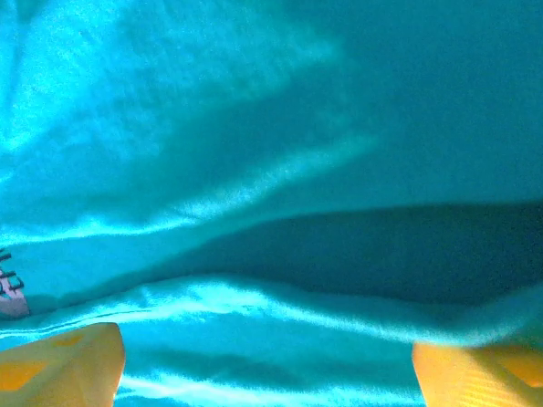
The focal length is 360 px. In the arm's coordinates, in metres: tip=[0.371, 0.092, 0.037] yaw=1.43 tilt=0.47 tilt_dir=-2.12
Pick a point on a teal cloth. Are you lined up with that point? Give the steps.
Teal cloth: at (290, 182)
Going straight down, the gripper lands at: (290, 309)
Gap right in the image: about 0.000 m
Gap up in the image: about 0.038 m
Image right, in the arm's axes = (cos(yaw), sin(yaw)) = (cos(1.43), sin(1.43)) = (0.140, 0.990)
Image up, in the arm's axes = (-sin(yaw), cos(yaw)) = (-0.990, 0.140)
Move = gap right * image right + gap up * image up = 0.000 * (0.140, 0.990) + 0.038 * (-0.990, 0.140) = (-0.038, 0.005) m
New position = tip + move = (0.371, 0.092) + (-0.038, 0.005) = (0.333, 0.097) m
Distance to move = sqrt((-0.038)^2 + 0.005^2) = 0.038 m
Lined up (within 0.02 m)? 0.038 >= 0.02, so no
